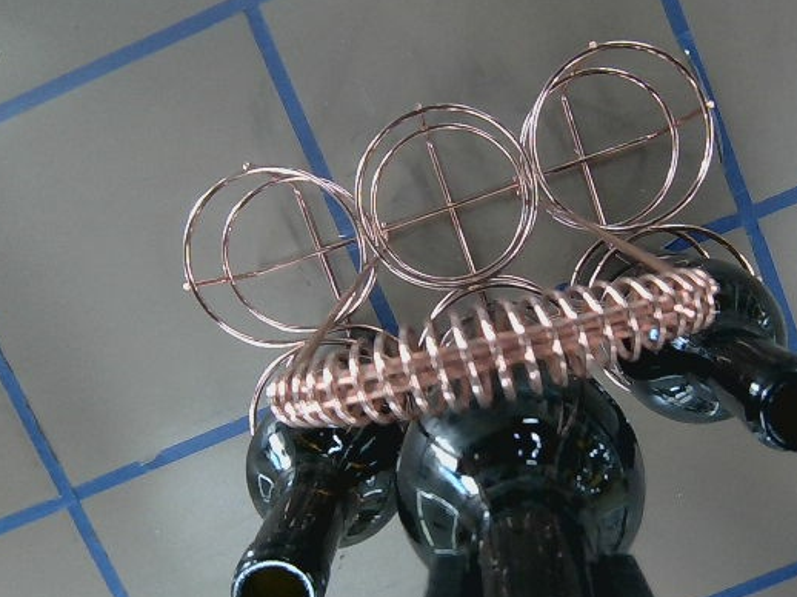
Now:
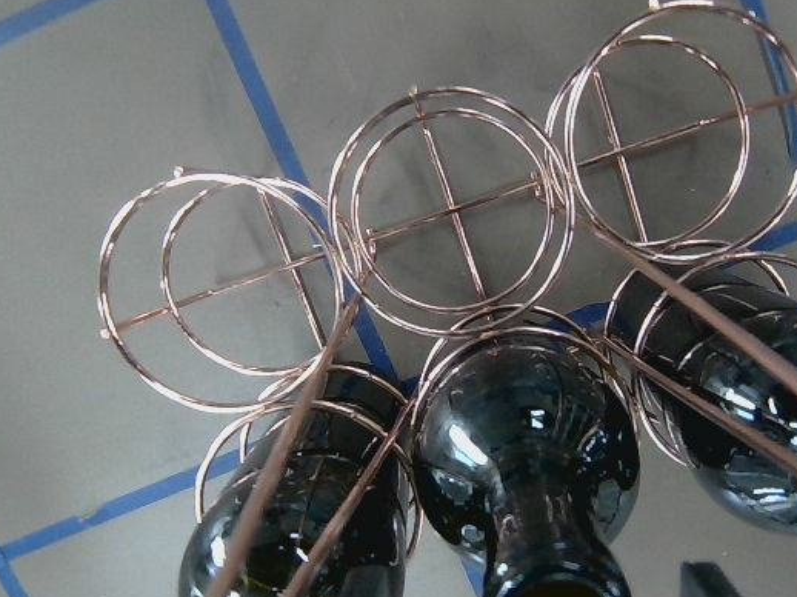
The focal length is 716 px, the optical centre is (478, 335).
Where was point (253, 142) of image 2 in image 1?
[292, 153]
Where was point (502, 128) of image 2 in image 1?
[489, 141]
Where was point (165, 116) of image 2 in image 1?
[223, 133]
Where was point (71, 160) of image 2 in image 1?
[147, 168]
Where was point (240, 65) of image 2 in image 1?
[283, 93]
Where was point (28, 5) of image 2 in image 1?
[118, 46]
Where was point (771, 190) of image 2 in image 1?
[706, 190]
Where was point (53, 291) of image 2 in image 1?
[128, 273]
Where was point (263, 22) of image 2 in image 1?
[302, 60]
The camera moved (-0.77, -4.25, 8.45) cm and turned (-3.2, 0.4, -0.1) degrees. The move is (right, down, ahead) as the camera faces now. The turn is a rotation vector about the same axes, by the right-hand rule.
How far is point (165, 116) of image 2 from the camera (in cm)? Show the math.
In image 1: (223, 133)
Lens distortion: small
With the camera's turn undone = (223, 133) rotated by (3.2, -0.4, 0.1) degrees = (213, 88)
Disparity in x = 213 - 165 = 48 px
Pixels from centre = 213 - 478 = -265 px
Depth = (focal length * move right - pixels from centre * move ahead) / disparity = (716 * (-0.77) - (-265) * 8.45) / 48 = (-551.32 - (-2239.25)) / 48 = 1687.93 / 48 = 35.2 cm
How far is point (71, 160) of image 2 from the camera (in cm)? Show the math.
In image 1: (147, 168)
Lens distortion: small
With the camera's turn undone = (147, 168) rotated by (3.2, -0.4, 0.1) degrees = (136, 124)
Disparity in x = 136 - 71 = 65 px
Pixels from centre = 136 - 478 = -342 px
Depth = (focal length * move right - pixels from centre * move ahead) / disparity = (716 * (-0.77) - (-342) * 8.45) / 65 = (-551.32 - (-2889.9)) / 65 = 2338.58 / 65 = 36.0 cm
